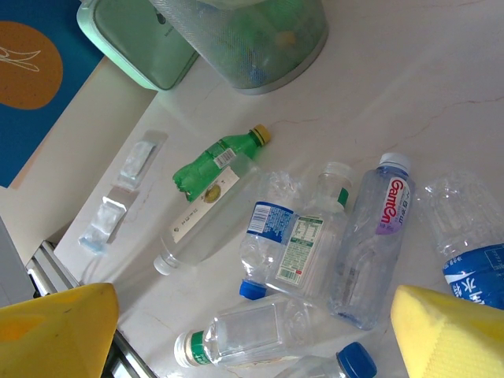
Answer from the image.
Panning a tight window horizontally from the yellow cap at (260, 130) toward the blue cap at (356, 361): is that a pan to the left or right?
=> right
Which edge of the photo, right or left, is the bottle at (366, 257) nearer to?
=> right
After rotating the image 180 degrees, would the bottle at (366, 257) be shown higher than the blue cap at (356, 361)?
=> no
To approach the white cap at (390, 159) from its side facing toward the gripper, should you come in from the left or right, in the camera's view?
=> left
Nudge the blue cap at (356, 361) a little leftward in the picture: are the yellow cap at (260, 130) and the blue cap at (356, 361) then closer together or further apart?
=> closer together
Which has less clearance from the photo's top edge, the white cap at (390, 159) or the bottle at (366, 257)?
=> the white cap
